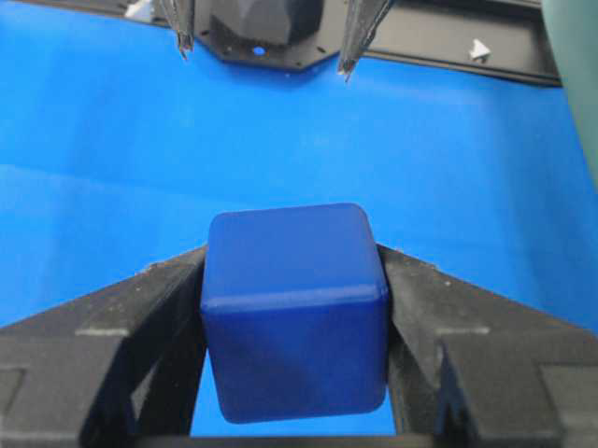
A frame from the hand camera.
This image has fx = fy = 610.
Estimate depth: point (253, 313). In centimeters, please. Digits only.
12.1
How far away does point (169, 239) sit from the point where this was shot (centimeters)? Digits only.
50.6
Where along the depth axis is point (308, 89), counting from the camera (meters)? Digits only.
0.642
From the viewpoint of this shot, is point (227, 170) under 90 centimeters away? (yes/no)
Yes.
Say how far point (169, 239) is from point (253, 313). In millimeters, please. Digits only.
398
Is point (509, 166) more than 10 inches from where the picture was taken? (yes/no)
Yes.
